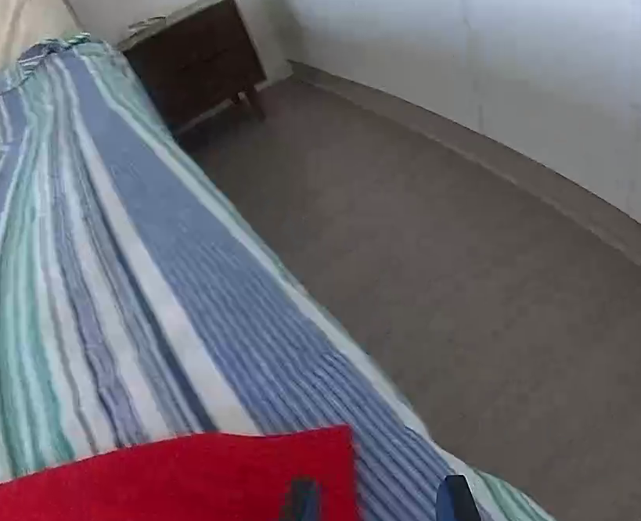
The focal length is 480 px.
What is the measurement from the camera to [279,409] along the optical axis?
0.606 ft

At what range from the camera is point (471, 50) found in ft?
2.92

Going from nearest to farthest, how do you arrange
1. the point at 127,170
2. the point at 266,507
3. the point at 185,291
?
1. the point at 266,507
2. the point at 185,291
3. the point at 127,170

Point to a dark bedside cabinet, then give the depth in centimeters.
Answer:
(203, 57), 141.0 centimeters

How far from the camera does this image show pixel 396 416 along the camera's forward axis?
0.17 meters

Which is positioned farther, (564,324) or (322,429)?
(564,324)

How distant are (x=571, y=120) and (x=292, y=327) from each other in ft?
2.45

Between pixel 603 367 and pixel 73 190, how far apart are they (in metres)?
0.72

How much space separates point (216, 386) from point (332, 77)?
152.3 cm

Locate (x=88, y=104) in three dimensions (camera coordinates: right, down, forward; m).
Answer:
(-0.430, -0.309, 0.796)

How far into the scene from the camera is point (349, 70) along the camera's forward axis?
1.44 meters

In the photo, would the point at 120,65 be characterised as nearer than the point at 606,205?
No

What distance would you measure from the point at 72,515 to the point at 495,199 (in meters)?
0.94

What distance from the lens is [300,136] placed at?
1.42 meters

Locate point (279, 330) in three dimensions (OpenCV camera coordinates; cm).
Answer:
(-1.9, 3.2, 21.9)

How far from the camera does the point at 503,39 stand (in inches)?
31.05

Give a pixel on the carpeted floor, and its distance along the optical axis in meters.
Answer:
(563, 330), 0.679 meters

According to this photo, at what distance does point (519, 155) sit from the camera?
93.9 cm

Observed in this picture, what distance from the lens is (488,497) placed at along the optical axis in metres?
0.13
